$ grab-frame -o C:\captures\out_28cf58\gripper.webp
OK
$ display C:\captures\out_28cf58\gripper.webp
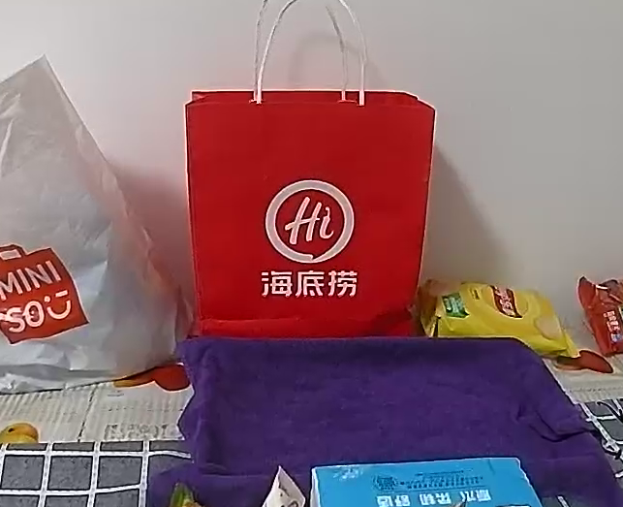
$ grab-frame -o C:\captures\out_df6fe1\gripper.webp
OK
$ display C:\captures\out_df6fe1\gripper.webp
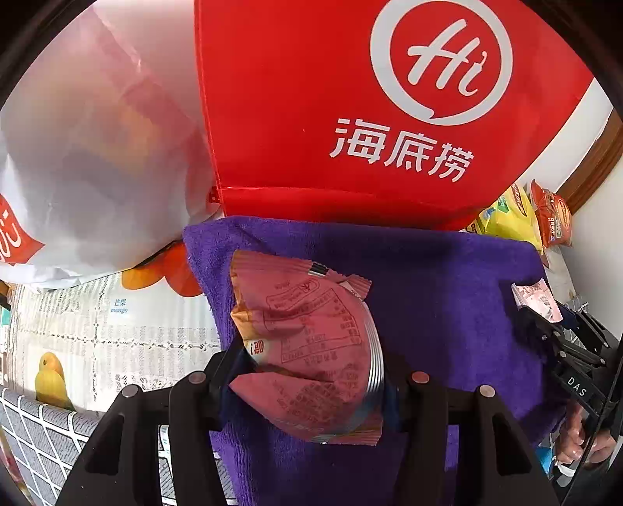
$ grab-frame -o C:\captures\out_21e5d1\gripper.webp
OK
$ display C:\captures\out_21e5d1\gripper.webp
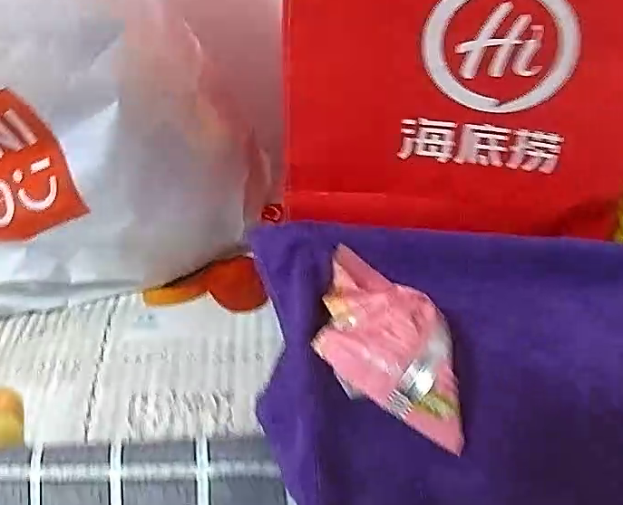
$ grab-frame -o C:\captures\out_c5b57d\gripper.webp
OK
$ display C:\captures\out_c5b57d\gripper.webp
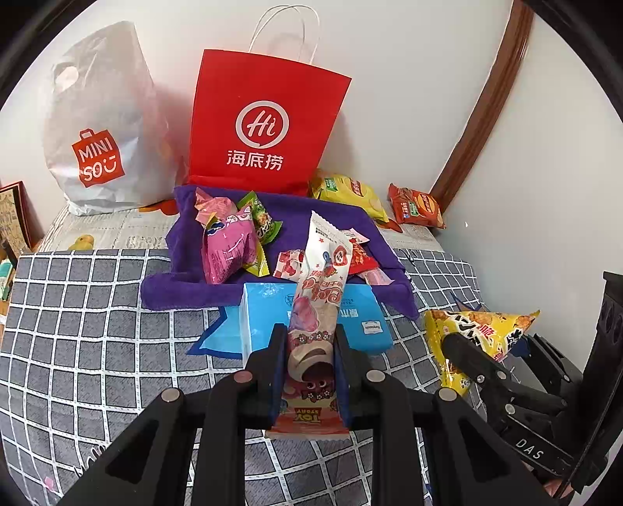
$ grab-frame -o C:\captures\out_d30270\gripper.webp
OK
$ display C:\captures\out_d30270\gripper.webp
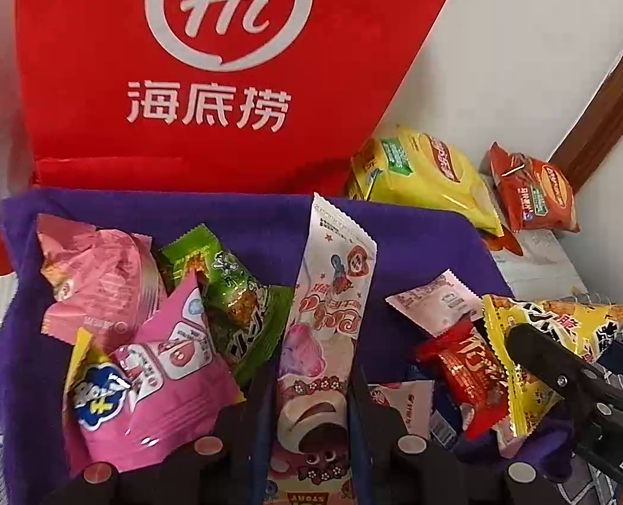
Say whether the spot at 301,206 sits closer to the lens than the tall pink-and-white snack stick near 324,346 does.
no
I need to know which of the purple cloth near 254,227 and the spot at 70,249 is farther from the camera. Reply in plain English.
Comparing how far the purple cloth near 254,227 and the spot at 70,249 are from the camera, the farther is the purple cloth near 254,227.
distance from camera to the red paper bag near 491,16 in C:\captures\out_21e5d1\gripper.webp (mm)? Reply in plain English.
The red paper bag near 491,16 in C:\captures\out_21e5d1\gripper.webp appears at a camera distance of 262 mm.
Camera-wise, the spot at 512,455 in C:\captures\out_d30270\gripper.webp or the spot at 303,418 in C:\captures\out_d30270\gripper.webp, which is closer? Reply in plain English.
Measured from the camera, the closer of the spot at 512,455 in C:\captures\out_d30270\gripper.webp and the spot at 303,418 in C:\captures\out_d30270\gripper.webp is the spot at 303,418 in C:\captures\out_d30270\gripper.webp.
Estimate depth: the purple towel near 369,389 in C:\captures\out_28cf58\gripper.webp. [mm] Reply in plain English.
The depth of the purple towel near 369,389 in C:\captures\out_28cf58\gripper.webp is 571 mm.
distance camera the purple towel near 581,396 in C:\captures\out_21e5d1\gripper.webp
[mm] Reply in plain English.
Along the camera's viewing axis, the purple towel near 581,396 in C:\captures\out_21e5d1\gripper.webp is 278 mm out.
